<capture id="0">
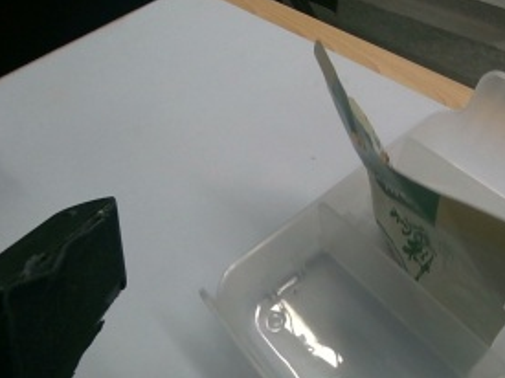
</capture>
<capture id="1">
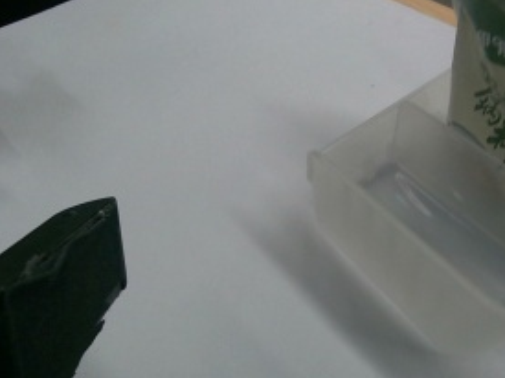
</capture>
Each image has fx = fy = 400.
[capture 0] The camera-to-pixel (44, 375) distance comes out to 6.4 centimetres.
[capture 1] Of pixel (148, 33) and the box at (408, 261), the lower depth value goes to the box at (408, 261).
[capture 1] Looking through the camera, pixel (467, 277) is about 24.0 centimetres away.
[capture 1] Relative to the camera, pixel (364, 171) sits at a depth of 28.6 centimetres.
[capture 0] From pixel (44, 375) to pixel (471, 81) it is 146.9 centimetres.
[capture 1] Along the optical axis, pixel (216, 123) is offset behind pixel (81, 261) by 26.7 centimetres.
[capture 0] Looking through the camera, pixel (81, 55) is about 49.0 centimetres away.
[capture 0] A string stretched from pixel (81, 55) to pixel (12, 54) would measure 57.9 centimetres.
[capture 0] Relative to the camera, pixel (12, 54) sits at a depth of 93.7 centimetres.
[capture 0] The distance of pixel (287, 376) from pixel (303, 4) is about 143.5 centimetres.
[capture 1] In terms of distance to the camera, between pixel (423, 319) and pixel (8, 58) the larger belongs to pixel (8, 58).
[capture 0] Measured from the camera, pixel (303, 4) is 143.2 centimetres away.
